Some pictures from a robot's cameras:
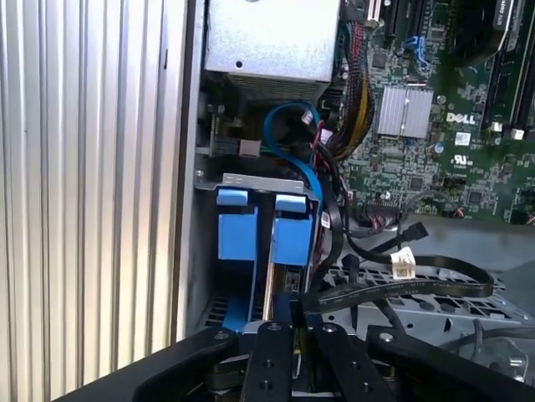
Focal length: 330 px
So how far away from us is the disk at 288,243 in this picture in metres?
~0.184 metres
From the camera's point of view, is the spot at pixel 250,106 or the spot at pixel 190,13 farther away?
The spot at pixel 250,106
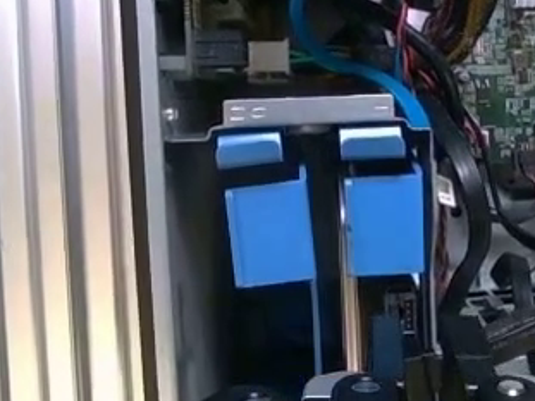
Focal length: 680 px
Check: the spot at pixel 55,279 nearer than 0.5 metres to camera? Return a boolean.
True
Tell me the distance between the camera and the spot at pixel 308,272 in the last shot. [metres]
~0.181 metres
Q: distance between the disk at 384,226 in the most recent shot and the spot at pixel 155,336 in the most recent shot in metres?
~0.062 metres
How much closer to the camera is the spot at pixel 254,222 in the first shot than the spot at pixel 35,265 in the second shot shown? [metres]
0.161 metres
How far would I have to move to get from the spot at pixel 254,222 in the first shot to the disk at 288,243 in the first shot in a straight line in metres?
~0.022 metres
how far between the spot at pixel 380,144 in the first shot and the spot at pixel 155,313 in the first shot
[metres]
~0.294 metres
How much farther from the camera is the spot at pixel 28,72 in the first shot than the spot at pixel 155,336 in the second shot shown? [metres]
0.150 metres
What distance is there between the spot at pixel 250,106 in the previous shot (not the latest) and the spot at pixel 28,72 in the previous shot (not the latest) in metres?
~0.241 metres
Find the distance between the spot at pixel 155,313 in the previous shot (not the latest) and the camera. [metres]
~0.362 metres
